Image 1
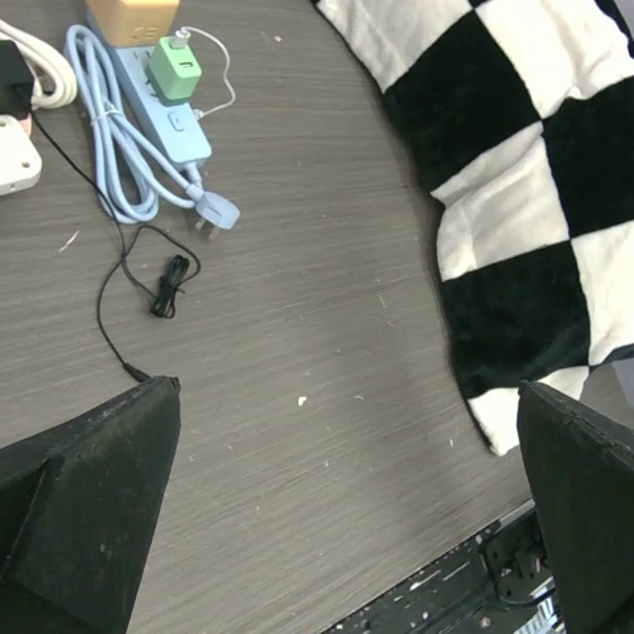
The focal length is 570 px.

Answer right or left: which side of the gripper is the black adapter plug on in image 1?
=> left
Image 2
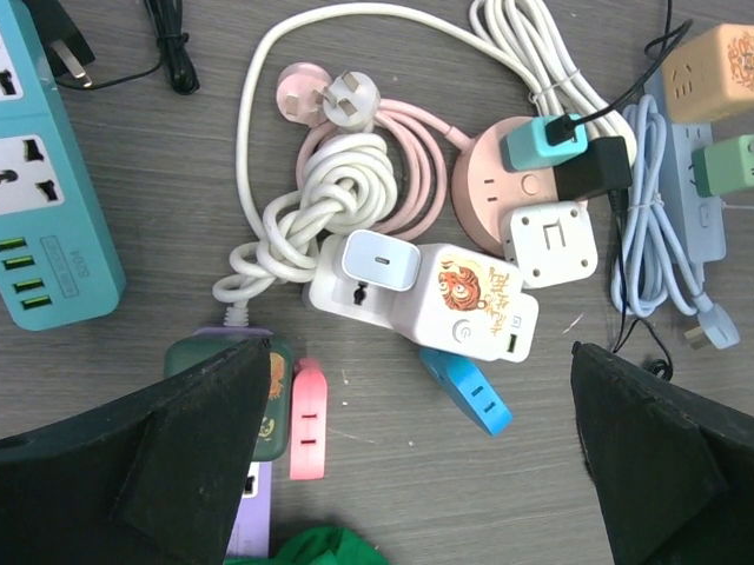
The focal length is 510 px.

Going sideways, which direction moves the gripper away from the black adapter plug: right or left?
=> left
